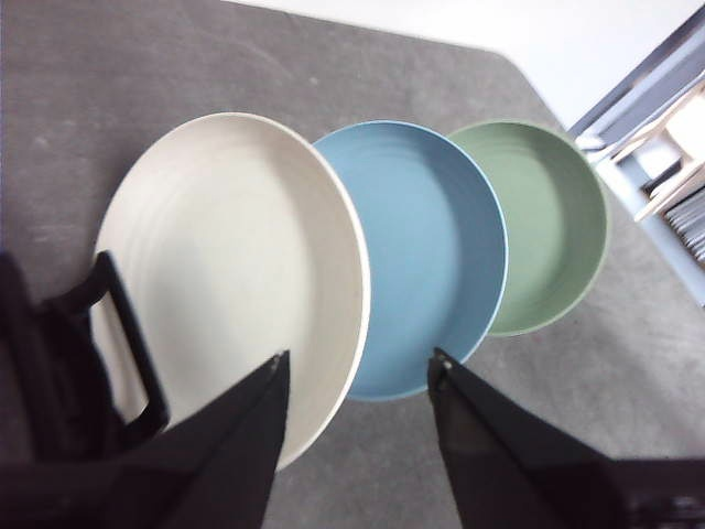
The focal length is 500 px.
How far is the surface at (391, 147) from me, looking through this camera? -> 38.4 centimeters.
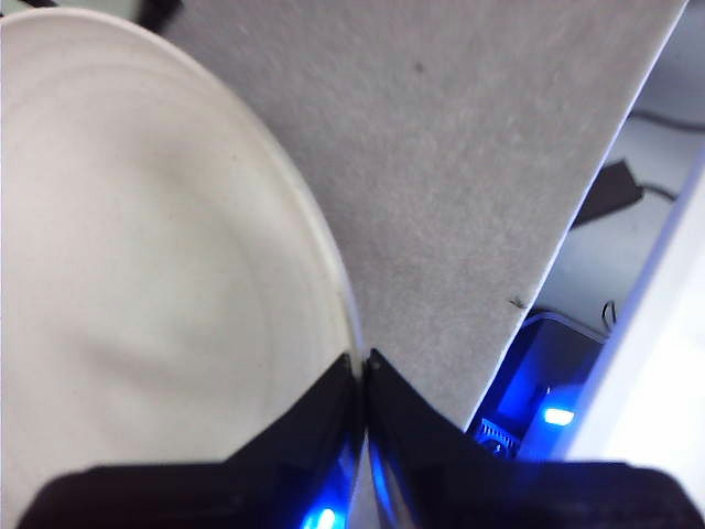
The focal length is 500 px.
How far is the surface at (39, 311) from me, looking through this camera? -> 18.0 centimeters.
